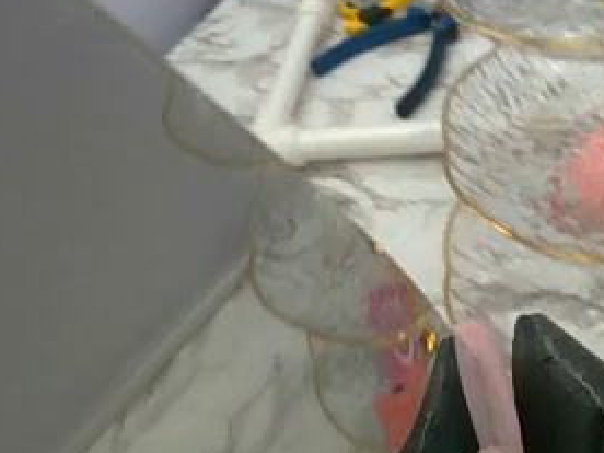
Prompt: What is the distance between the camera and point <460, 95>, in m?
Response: about 0.460 m

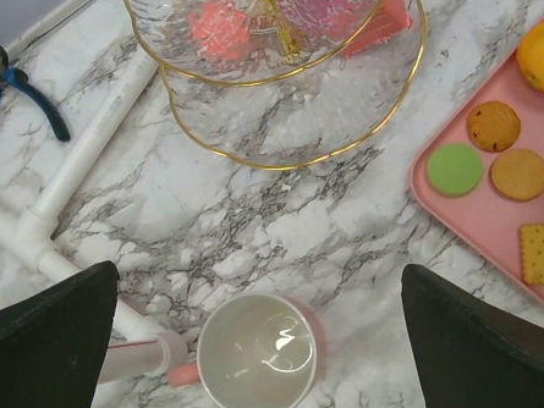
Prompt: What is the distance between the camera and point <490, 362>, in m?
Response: about 0.086 m

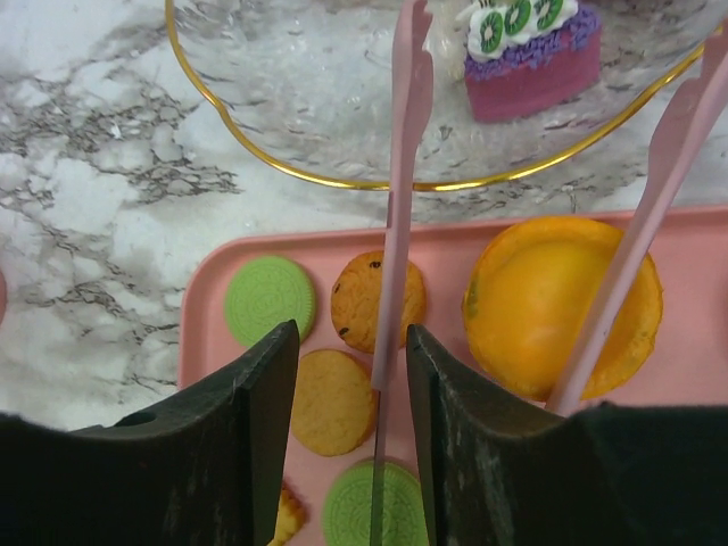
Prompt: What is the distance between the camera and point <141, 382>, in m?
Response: about 0.223 m

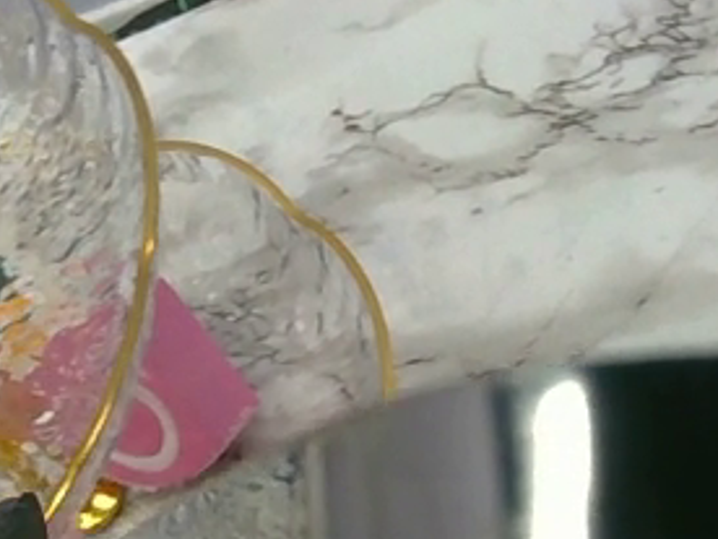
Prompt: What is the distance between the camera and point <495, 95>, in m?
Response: about 0.364 m

